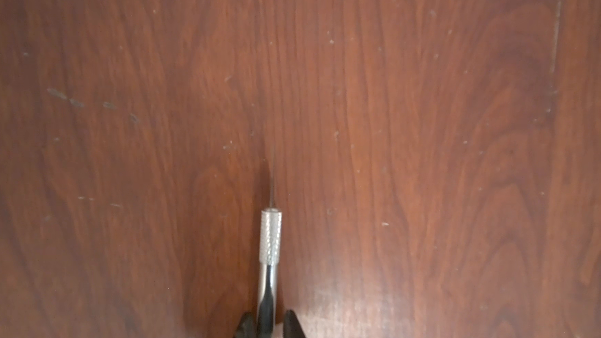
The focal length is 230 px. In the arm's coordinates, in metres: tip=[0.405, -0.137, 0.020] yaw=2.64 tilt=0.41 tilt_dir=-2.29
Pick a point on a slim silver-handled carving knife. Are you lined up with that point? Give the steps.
Slim silver-handled carving knife: pixel (269, 260)
Spot straight below the gripper: (270, 318)
Offset right in the image ≈ 0.000 m
Offset up in the image ≈ 0.024 m
Image right, in the arm's axes = (cos(yaw), sin(yaw)) = (cos(2.64), sin(2.64)) = (-0.877, 0.481)
Image up, in the arm's axes = (-sin(yaw), cos(yaw)) = (-0.481, -0.877)
Move = offset right × image right + offset up × image up = 0.000 × (-0.877, 0.481) + 0.024 × (-0.481, -0.877) = (-0.012, -0.021) m
Target = tip + move = (0.405, -0.137) + (-0.012, -0.021) = (0.393, -0.158) m
Distance to move = √((-0.012)² + (-0.021)²) = 0.024 m
Lined up (within 0.02 m)? 0.024 ≥ 0.02, so no
